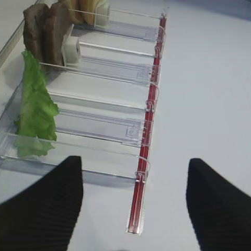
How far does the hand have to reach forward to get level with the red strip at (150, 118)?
223 mm
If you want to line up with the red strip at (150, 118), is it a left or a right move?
Right
